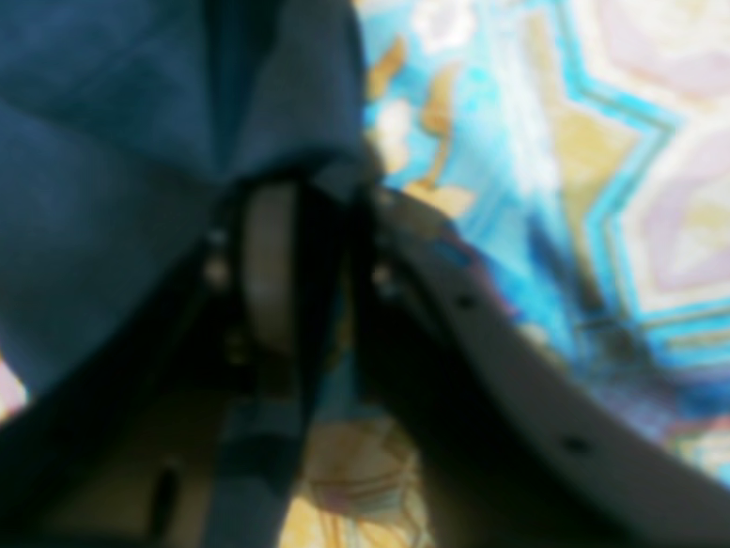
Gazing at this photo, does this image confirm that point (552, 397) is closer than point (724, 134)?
Yes

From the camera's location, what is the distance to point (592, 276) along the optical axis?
10.6cm

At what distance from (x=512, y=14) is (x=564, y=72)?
0.015 m

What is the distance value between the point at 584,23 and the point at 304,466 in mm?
123

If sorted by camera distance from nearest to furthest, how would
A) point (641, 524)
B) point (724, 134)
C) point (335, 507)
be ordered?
1. point (641, 524)
2. point (724, 134)
3. point (335, 507)

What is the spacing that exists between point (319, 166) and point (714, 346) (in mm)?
81

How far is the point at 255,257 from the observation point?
0.088m

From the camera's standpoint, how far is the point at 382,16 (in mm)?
103

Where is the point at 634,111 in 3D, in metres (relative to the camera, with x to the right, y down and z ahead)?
(0.048, -0.029, 0.096)

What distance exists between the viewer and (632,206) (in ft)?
0.329

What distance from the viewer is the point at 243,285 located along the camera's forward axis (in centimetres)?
8.8

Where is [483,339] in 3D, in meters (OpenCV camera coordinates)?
(0.016, 0.009, 0.073)

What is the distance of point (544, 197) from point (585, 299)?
22 millimetres

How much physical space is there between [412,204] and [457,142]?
15 mm

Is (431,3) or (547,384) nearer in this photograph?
(547,384)

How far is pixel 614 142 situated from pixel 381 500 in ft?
0.331

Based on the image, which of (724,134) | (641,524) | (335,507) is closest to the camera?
(641,524)

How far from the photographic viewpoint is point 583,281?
0.106 m

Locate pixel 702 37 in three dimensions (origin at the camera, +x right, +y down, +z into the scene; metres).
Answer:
(0.056, -0.040, 0.090)

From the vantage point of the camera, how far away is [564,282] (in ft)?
0.353

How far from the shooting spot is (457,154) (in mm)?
107

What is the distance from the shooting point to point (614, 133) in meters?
0.098

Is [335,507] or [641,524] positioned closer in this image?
[641,524]
